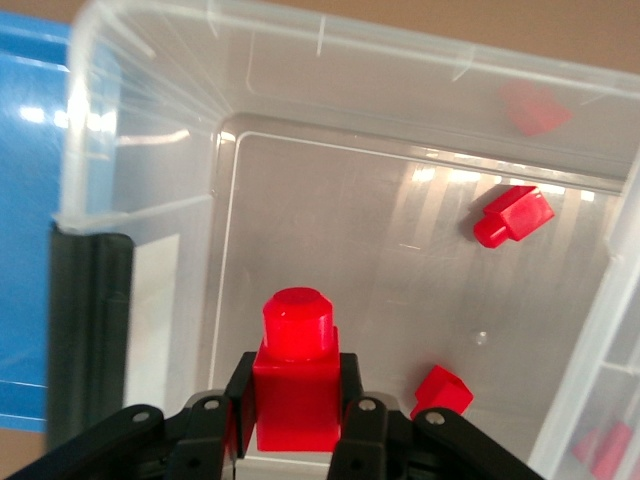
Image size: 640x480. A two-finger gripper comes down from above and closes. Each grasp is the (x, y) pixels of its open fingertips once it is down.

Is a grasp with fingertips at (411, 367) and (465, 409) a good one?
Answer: Yes

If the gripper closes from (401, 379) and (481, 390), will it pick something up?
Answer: Yes

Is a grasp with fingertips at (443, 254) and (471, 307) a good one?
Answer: No

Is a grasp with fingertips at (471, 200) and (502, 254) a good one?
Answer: Yes

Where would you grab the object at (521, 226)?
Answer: [[473, 193], [523, 248]]

